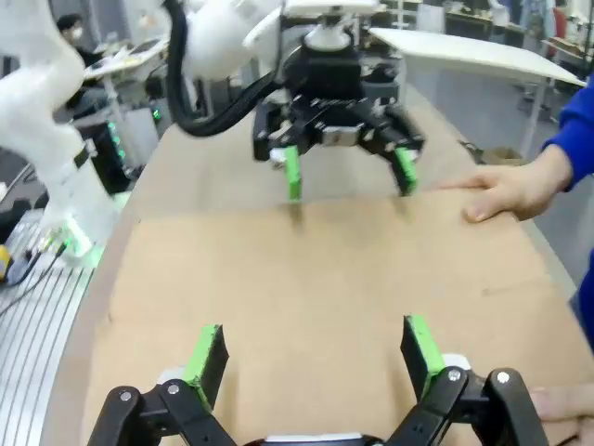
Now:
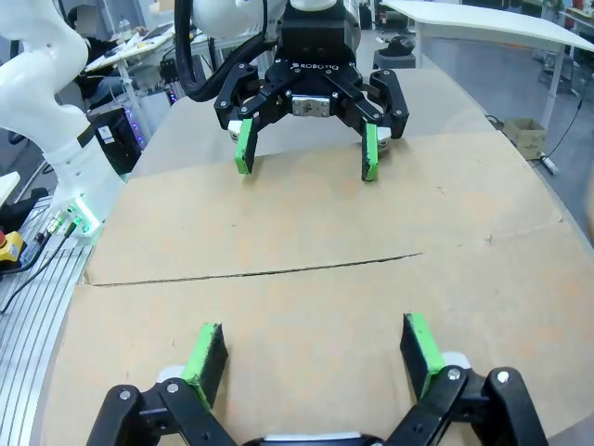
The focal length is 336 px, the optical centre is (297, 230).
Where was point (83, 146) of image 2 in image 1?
[78, 167]
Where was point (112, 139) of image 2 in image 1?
[96, 153]
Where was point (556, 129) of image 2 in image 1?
[533, 156]
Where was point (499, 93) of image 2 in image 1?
[478, 120]
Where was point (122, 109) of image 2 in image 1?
[106, 123]
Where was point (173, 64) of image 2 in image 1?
[159, 82]
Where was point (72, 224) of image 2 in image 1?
[63, 244]
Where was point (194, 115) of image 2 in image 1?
[188, 142]
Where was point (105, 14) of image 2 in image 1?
[92, 23]
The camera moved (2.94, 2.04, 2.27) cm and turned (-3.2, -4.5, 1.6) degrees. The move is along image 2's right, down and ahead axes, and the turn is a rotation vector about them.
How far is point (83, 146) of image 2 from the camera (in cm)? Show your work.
In image 1: (78, 167)
Lens distortion: too large to triangulate
Depth ≈ 51.4 cm
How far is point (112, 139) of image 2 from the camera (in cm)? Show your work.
In image 1: (96, 153)
Lens distortion: too large to triangulate
Depth ≈ 169.1 cm
